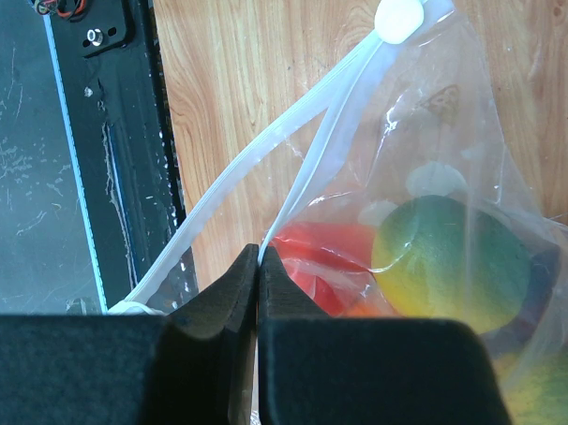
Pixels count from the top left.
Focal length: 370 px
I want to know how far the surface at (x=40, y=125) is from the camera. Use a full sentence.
The distance between the lens and the surface at (x=40, y=125) is 38.7 cm.
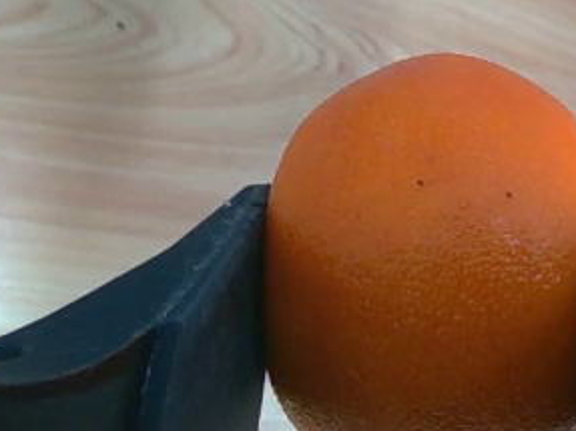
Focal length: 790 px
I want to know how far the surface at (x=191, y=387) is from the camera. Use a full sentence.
The distance between the lens and the surface at (x=191, y=387) is 9.6 cm.
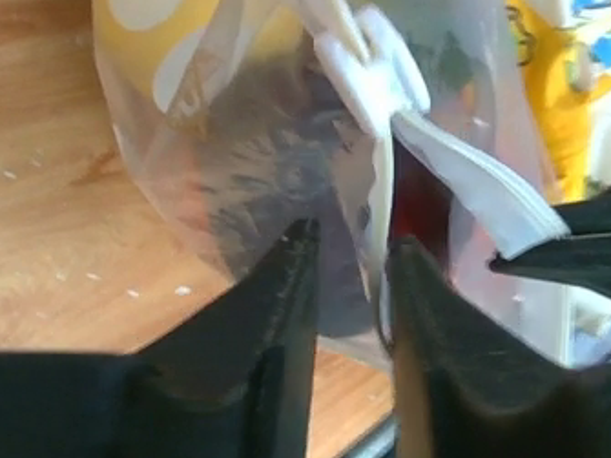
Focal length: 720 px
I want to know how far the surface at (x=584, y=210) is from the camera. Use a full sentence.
The distance between the lens and the surface at (x=584, y=210) is 14.3 cm.
